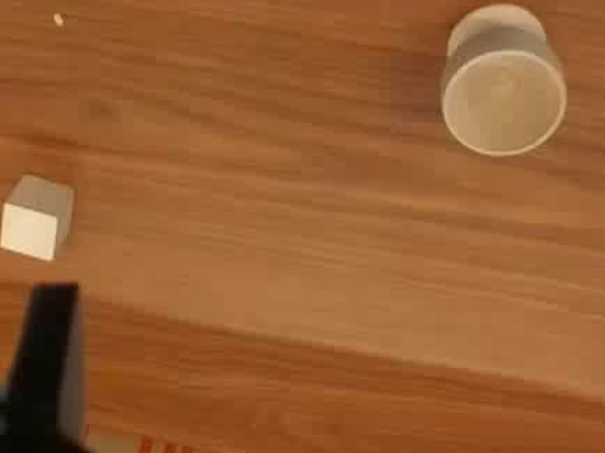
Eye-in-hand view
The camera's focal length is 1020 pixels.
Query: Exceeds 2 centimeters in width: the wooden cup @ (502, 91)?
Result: yes
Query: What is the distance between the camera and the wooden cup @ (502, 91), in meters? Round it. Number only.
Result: 0.40
